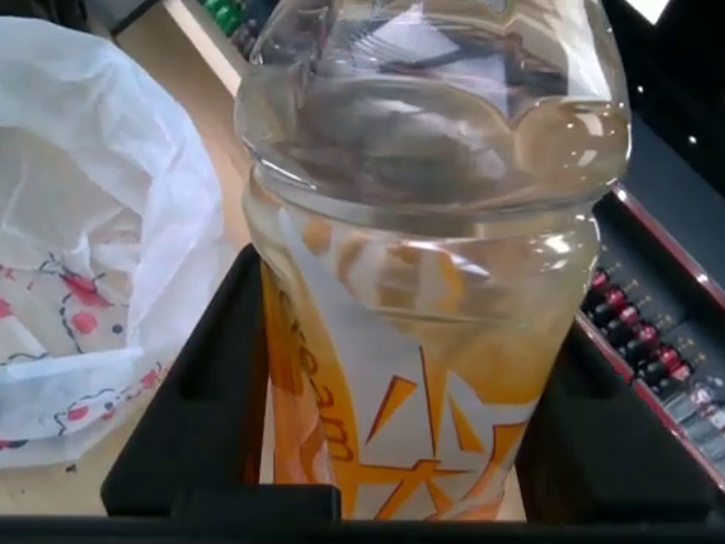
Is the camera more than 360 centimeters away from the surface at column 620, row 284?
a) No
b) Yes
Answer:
a
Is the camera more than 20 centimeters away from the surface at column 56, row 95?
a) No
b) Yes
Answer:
b
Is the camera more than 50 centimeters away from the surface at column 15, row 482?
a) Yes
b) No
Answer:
b
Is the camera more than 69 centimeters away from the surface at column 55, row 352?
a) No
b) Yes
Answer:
a
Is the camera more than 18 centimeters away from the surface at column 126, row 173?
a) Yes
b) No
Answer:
a
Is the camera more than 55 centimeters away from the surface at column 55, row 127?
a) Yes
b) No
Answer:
b
